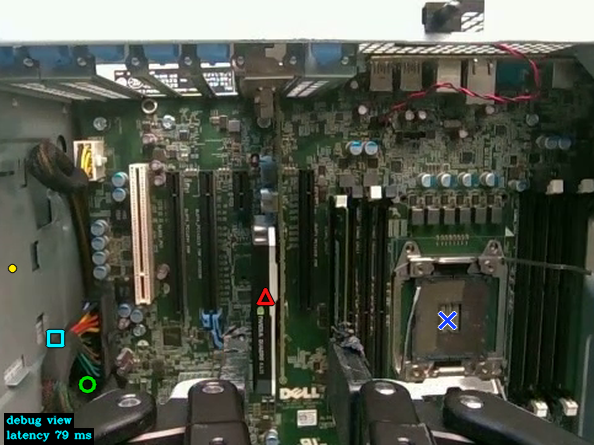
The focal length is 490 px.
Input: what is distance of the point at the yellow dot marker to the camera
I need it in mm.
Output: 215
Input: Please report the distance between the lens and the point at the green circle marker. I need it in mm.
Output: 277
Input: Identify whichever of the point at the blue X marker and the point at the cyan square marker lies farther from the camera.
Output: point at the blue X marker
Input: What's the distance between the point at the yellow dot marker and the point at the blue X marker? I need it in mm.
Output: 260
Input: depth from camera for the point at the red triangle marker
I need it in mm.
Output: 242
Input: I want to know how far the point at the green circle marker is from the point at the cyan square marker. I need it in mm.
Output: 41
